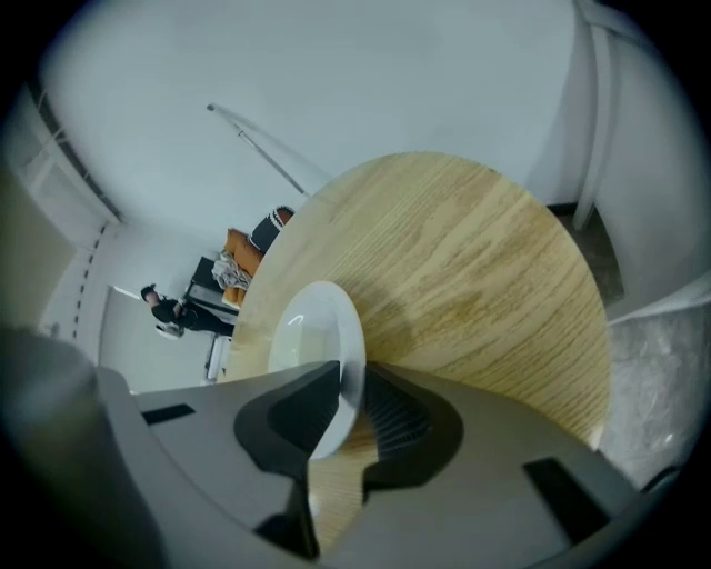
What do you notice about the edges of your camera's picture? The corners are dark and the view is curved, as with a wide fisheye lens.
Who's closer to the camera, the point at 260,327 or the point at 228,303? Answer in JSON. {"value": "point at 260,327"}
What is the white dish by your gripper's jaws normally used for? Serving or holding food
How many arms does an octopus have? Eight
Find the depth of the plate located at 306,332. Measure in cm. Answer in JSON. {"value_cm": 16.0}
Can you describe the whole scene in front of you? My gripper is over a round wooden table, with its jaws at the edge of a white plate. Behind the table are pale walls, a pole leaning at an angle and some orange and dark items piled up. A person in dark clothes is in the background.
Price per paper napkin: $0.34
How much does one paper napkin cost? One paper napkin costs $0.34.
